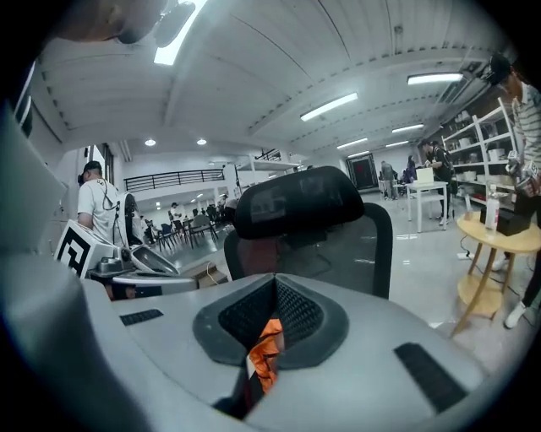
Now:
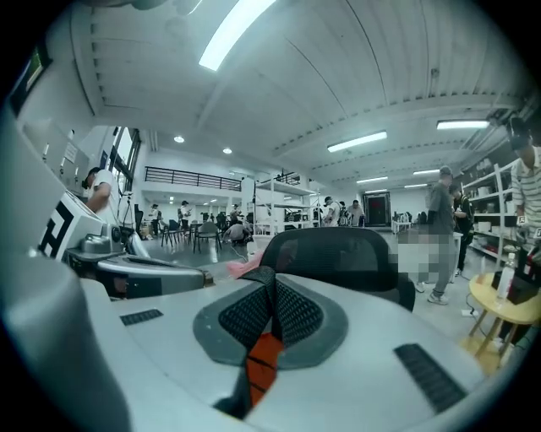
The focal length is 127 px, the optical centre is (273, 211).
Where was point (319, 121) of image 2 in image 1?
[287, 93]
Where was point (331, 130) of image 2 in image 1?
[301, 99]
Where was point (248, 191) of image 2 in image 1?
[231, 178]
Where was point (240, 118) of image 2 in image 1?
[206, 105]
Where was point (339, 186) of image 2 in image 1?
[320, 155]
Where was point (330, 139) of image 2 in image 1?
[301, 109]
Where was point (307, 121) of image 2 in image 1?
[274, 95]
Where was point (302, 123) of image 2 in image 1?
[270, 98]
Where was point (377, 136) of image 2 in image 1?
[348, 98]
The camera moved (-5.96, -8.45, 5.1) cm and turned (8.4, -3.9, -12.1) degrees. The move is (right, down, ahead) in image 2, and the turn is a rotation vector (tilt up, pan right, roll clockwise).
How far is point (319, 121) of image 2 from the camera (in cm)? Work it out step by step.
In image 1: (287, 93)
Lens distortion: too large to triangulate
Depth by eye ~ 203.7 cm
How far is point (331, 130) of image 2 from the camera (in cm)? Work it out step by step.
In image 1: (301, 99)
Lens distortion: too large to triangulate
Depth by eye ~ 207.1 cm
